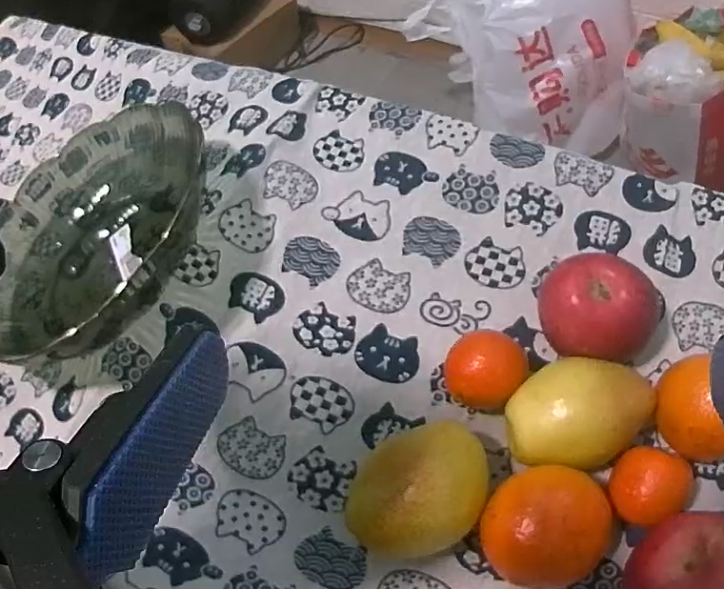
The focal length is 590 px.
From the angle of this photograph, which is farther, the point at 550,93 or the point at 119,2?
the point at 119,2

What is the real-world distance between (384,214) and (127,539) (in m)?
0.349

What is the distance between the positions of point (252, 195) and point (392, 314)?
136 mm

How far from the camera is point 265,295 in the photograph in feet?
1.298

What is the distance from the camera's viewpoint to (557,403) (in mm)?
286

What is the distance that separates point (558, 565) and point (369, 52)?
1.008m

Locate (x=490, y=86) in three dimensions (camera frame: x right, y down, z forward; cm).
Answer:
(17.7, -29.0, 77.1)

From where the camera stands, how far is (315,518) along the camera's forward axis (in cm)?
32.6

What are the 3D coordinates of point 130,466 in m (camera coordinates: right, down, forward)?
(-0.038, 0.029, 0.088)

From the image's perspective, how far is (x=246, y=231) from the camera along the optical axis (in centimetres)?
41.4

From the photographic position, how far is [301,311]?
1.285ft

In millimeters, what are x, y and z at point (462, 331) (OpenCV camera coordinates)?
(63, 24, 373)

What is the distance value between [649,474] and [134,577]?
290 mm

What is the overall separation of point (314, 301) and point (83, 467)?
1.026 ft

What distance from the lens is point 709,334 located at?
0.332 m

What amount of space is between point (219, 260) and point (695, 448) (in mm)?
321

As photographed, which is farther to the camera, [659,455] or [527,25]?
[527,25]

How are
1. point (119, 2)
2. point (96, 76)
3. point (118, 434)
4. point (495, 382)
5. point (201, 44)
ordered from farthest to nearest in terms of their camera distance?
1. point (201, 44)
2. point (119, 2)
3. point (96, 76)
4. point (495, 382)
5. point (118, 434)

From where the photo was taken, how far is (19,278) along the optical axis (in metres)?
0.461

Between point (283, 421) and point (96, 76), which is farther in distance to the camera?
point (96, 76)

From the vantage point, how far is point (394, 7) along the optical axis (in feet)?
3.215

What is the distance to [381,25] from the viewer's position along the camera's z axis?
103.7 cm

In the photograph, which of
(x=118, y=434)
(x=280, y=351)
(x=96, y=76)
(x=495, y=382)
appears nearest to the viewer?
(x=118, y=434)
